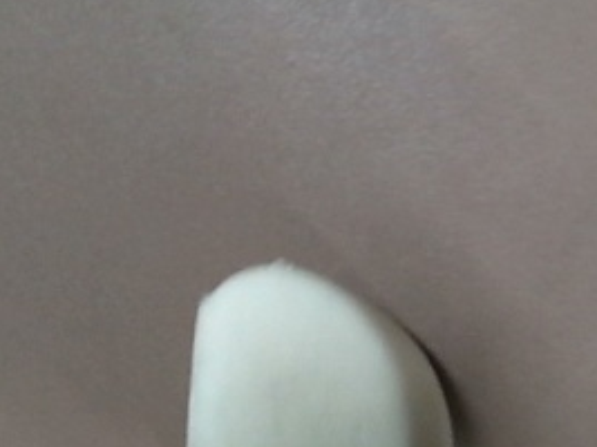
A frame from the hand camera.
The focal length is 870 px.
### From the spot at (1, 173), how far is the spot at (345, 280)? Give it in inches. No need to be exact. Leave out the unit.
3

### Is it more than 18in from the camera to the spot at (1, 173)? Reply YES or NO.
NO

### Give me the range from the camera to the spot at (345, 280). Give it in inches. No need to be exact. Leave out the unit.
7

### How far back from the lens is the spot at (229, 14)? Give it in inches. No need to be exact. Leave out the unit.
7

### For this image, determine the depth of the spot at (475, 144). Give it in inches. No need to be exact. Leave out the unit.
7

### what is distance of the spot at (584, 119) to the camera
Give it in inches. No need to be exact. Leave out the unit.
6

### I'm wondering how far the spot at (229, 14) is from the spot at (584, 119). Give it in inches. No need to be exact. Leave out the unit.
3

